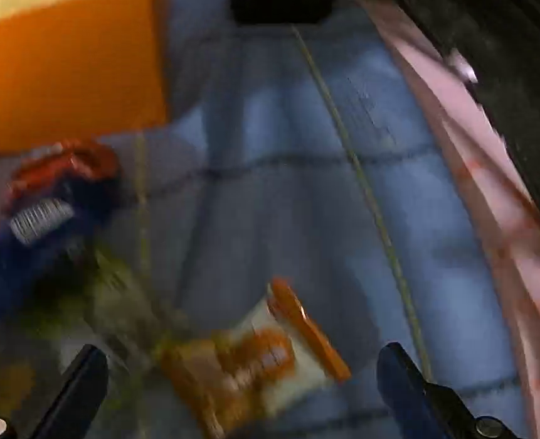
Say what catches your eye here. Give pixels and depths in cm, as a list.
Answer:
- dark blue packet (34,243): 15.2 cm

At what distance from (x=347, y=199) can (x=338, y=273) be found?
54 mm

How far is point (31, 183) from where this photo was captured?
0.210 metres

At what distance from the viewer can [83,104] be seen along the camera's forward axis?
236 mm

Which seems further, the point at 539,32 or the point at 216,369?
the point at 539,32

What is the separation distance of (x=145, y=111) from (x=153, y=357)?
167 millimetres

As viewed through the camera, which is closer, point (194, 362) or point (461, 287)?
point (194, 362)

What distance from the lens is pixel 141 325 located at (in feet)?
0.621

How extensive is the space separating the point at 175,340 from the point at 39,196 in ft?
0.363

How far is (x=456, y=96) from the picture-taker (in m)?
0.301

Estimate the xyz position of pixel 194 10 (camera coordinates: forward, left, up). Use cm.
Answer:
(36.6, 7.7, 22.4)

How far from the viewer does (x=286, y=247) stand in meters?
0.232

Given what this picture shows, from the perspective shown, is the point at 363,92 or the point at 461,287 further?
the point at 363,92

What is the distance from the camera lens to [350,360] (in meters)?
0.199

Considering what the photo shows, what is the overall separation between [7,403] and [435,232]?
277mm

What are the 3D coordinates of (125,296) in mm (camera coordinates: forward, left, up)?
(193, 76, -40)

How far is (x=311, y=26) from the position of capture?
0.366m

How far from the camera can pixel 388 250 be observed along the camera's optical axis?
0.236 m
